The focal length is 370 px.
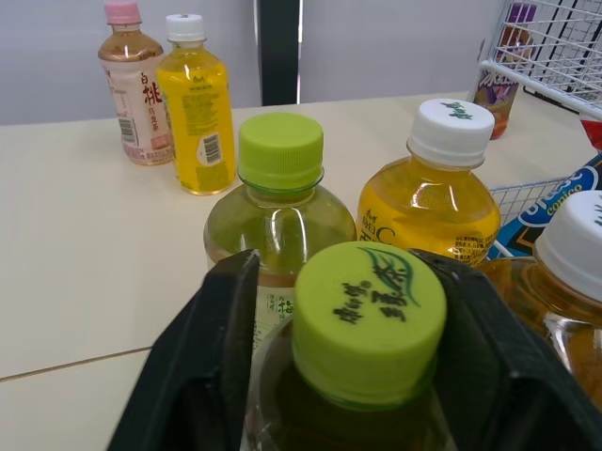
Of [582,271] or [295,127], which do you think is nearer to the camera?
[582,271]

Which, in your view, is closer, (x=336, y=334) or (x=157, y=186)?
(x=336, y=334)

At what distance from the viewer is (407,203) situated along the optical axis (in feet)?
0.50

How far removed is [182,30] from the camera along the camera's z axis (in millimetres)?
292

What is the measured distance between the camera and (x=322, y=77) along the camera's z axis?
0.74 meters

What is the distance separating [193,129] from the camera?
32.4cm

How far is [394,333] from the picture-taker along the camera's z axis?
0.06 meters

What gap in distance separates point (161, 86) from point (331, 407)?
31.0 cm

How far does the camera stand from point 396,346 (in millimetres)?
62

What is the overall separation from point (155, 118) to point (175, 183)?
70 millimetres

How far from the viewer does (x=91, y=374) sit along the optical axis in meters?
0.22

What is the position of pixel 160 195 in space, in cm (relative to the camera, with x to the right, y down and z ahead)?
(-14.0, -3.2, 36.6)

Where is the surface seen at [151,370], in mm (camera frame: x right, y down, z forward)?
(-24, 23, 60)

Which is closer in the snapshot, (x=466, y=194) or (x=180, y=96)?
(x=466, y=194)

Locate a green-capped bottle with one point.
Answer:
(369, 318)

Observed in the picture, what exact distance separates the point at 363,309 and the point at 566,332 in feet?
0.23

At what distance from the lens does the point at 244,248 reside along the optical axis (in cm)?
13.7

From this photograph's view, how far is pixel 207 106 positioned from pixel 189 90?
0.02 metres
